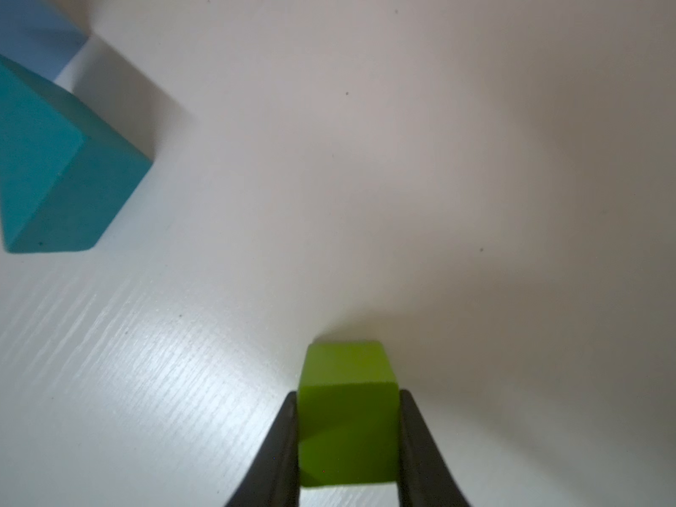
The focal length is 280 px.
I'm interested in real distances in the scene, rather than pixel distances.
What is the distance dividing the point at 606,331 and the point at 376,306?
0.10 meters

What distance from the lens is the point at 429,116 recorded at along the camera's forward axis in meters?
0.11

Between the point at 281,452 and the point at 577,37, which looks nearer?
the point at 281,452

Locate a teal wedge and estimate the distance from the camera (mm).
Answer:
(52, 167), 85 mm

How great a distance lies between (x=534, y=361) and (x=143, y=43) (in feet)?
0.64

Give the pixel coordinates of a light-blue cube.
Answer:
(17, 31)

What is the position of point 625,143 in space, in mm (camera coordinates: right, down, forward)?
(120, -43, 116)

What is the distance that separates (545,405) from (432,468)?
8.6cm

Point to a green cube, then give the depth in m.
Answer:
(348,364), 0.092 m

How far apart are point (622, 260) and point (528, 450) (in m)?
0.09

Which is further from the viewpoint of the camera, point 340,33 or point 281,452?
point 340,33

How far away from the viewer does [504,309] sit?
117 mm

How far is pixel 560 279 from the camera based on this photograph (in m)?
0.12

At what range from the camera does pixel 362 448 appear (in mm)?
78

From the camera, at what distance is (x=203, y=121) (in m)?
0.11

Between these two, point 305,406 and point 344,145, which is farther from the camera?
point 344,145

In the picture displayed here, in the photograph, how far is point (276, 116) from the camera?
0.11 m

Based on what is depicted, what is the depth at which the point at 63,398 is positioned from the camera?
0.11 metres

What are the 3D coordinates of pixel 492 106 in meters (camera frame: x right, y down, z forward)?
(0.063, -0.056, 0.114)

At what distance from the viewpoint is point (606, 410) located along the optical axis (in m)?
0.12
